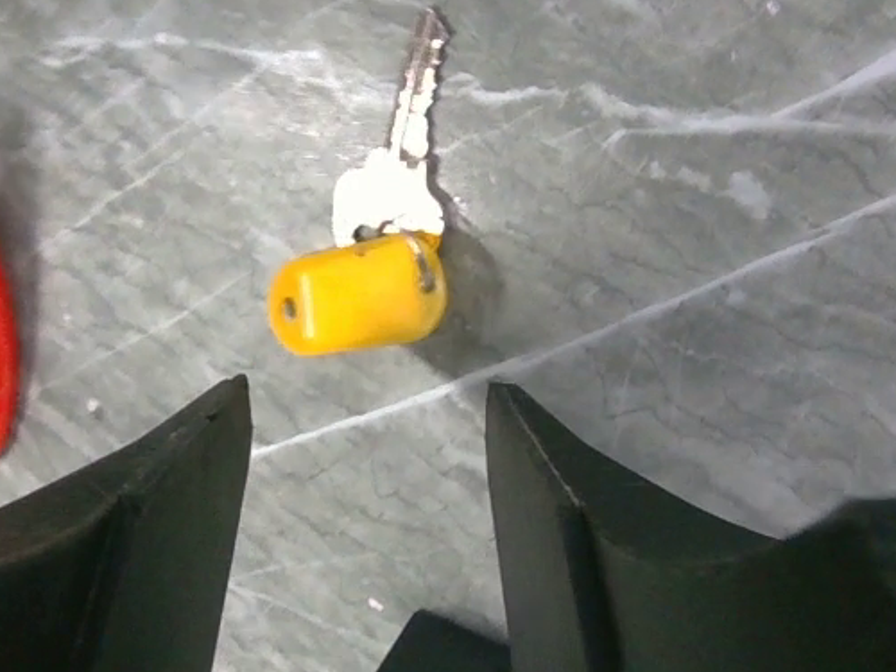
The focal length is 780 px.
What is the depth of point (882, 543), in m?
0.033
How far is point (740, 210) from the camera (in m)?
0.135
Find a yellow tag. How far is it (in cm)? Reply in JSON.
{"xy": [361, 294], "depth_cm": 15.4}
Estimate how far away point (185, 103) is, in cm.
17.8
